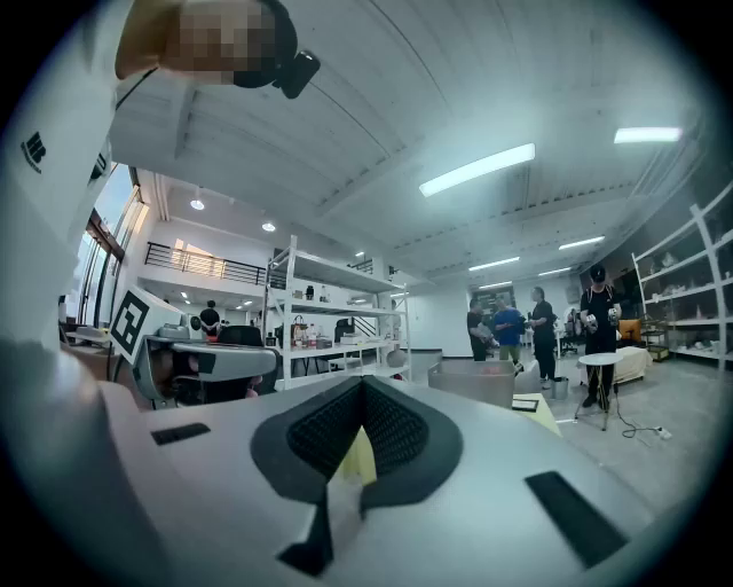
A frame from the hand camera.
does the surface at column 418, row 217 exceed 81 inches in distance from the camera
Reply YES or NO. YES.
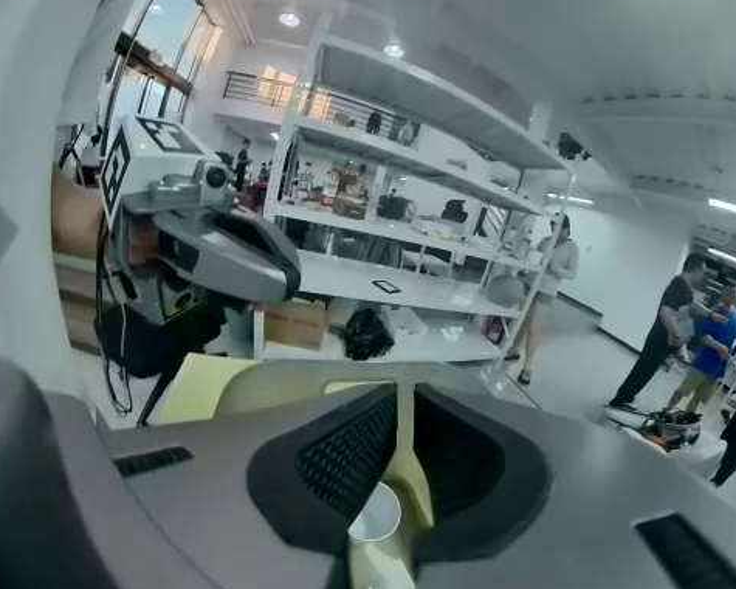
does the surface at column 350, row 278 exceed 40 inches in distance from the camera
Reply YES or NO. YES.
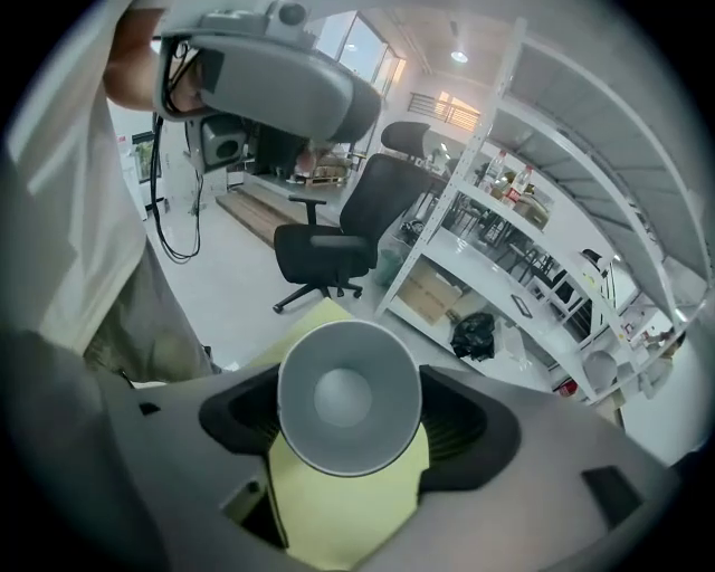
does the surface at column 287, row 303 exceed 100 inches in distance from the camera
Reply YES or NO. NO.
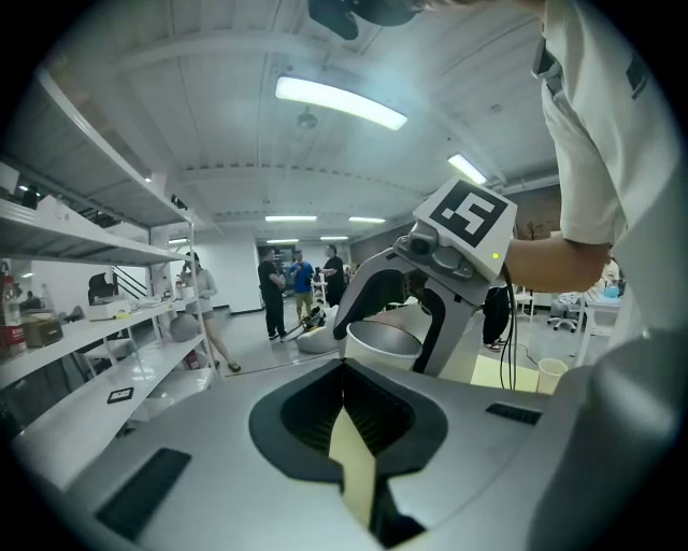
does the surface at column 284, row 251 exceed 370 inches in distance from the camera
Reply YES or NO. NO.
